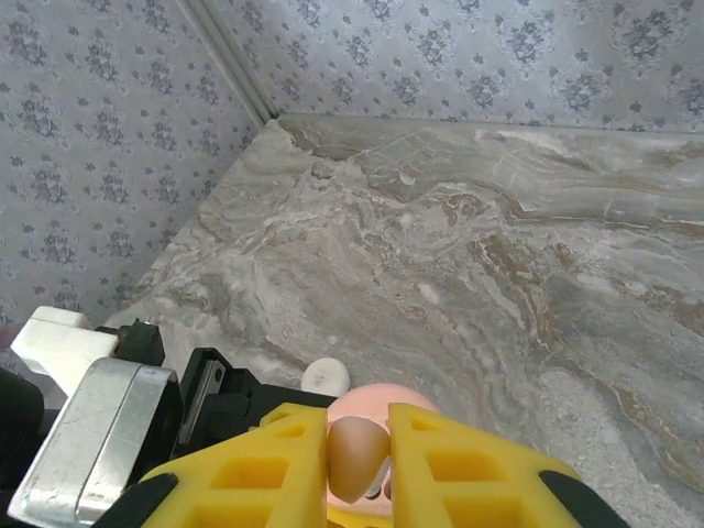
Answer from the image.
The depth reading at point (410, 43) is 0.556 m.
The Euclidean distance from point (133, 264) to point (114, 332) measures 0.620 m.
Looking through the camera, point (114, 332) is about 0.142 m away.
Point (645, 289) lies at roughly 0.375 m from the camera.
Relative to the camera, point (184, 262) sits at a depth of 0.636 m.
